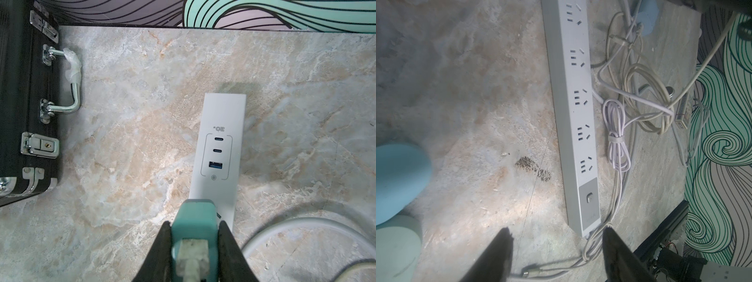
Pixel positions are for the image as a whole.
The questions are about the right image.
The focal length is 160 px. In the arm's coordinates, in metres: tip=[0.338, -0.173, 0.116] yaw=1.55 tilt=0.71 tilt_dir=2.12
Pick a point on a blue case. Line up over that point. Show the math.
Blue case: at (379, 185)
Spot straight below the gripper: (501, 182)
Offset right in the picture ~ -0.089 m
Offset up in the picture ~ 0.022 m
Picture right, in the arm's axes = (cos(yaw), sin(yaw)) = (cos(1.55), sin(1.55)) = (0.021, 1.000)
Picture up, in the arm's axes = (-sin(yaw), cos(yaw)) = (-1.000, 0.021)
Move = offset right * picture right + offset up * picture up = -0.089 * (0.021, 1.000) + 0.022 * (-1.000, 0.021) = (-0.024, -0.089) m
New position = tip + move = (0.338, -0.173) + (-0.024, -0.089) = (0.314, -0.262) m
Distance to move = sqrt((-0.024)**2 + (-0.089)**2) = 0.092 m
Lined up before the move (within 0.02 m)? 0.092 >= 0.02, so no
